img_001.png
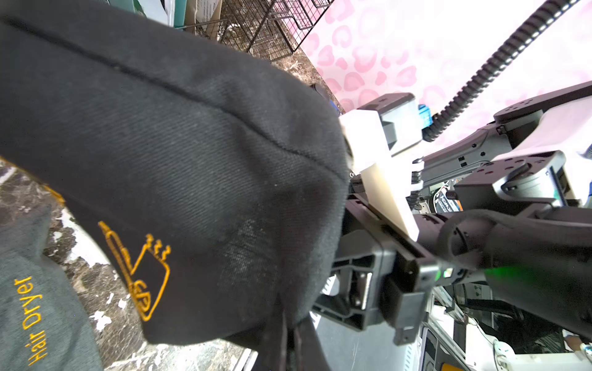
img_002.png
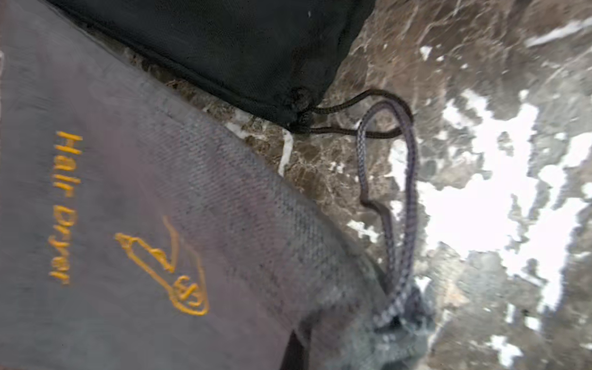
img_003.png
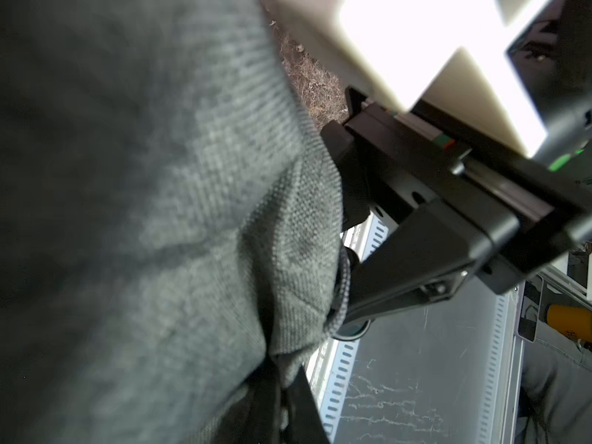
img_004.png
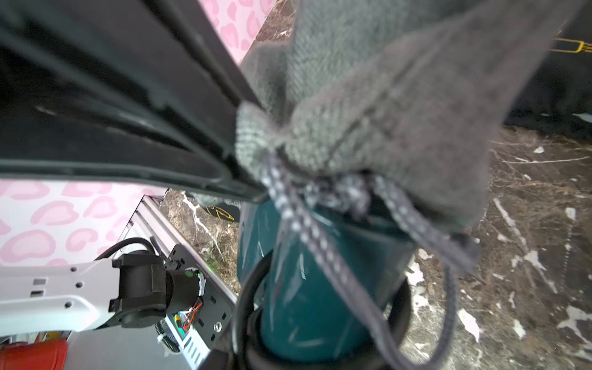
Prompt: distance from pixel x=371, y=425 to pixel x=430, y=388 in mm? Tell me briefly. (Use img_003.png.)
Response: Estimated: 142 millimetres.

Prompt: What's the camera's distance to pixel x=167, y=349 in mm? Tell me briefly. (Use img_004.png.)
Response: Close to 368 millimetres.

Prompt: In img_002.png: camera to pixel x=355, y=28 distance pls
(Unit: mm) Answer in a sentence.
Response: Its depth is about 188 millimetres.

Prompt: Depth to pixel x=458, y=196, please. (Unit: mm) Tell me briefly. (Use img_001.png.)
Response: Close to 209 millimetres.

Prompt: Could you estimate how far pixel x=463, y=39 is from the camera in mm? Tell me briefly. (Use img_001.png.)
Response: About 483 millimetres from the camera.

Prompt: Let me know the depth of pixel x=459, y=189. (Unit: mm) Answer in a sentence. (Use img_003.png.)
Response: The depth is 81 millimetres.

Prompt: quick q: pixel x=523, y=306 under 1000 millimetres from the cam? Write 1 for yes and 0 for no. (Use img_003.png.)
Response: 1

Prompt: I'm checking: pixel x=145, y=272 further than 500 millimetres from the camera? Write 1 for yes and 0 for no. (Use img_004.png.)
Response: 0

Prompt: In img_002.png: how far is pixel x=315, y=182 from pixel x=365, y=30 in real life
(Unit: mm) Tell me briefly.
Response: Straight line: 88 millimetres.

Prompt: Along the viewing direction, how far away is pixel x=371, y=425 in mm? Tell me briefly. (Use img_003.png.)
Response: Estimated at 418 millimetres.

